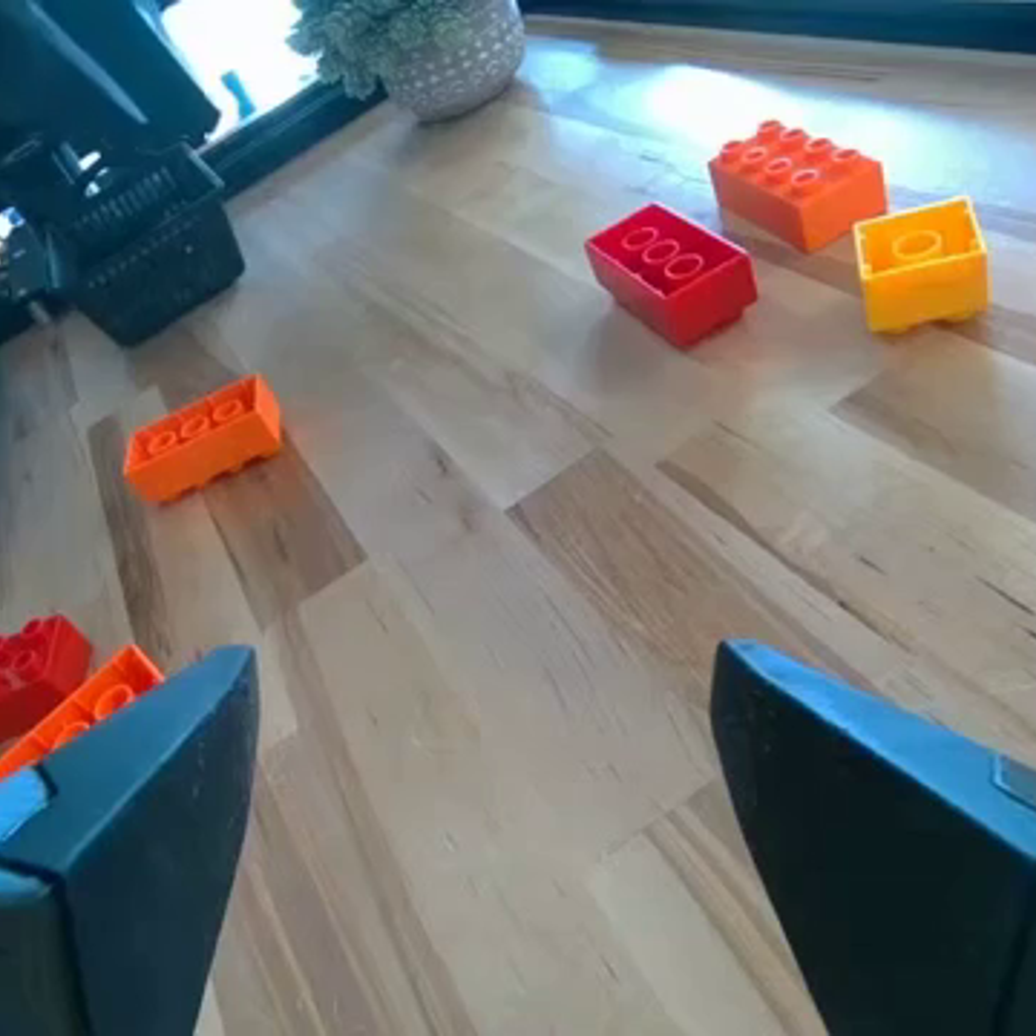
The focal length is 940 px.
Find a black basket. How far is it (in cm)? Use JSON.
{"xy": [168, 260], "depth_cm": 51.9}
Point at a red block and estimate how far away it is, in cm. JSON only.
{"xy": [671, 271], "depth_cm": 32.3}
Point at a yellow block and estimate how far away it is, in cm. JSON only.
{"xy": [922, 257], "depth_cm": 27.0}
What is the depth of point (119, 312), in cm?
52.1
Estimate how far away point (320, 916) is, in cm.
22.5
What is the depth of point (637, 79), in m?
0.508
